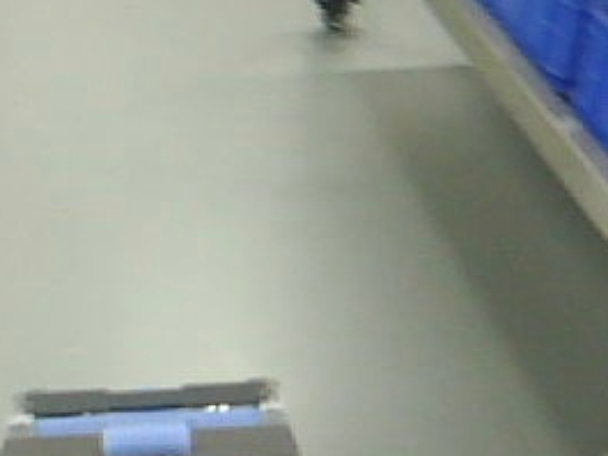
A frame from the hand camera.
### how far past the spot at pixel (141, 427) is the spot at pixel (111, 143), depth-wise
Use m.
Around 2.04 m, I think.

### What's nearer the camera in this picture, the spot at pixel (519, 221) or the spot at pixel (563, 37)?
Looks like the spot at pixel (563, 37).

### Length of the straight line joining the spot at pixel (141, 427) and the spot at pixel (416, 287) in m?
Around 1.79 m, point to point.

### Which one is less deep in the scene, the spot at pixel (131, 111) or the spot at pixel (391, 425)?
The spot at pixel (391, 425) is the nearer one.

